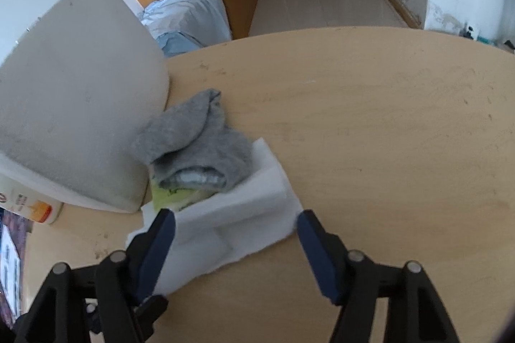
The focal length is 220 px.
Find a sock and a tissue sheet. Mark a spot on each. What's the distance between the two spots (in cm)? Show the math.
Sock: at (195, 144), depth ~ 14.9 cm
Tissue sheet: at (235, 209), depth ~ 12.1 cm
Gap in the image plane ~ 4.6 cm
Depth gap = 14.9 - 12.1 = 2.8 cm
Total distance = sqrt(gap in the image plane**2 + depth gap**2) = sqrt(4.6**2 + 2.8**2) = 5.4 cm
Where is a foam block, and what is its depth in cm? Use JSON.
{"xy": [67, 112], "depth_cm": 11.1}
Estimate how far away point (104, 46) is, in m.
0.139
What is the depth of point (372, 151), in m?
0.124
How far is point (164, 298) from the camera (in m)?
0.128
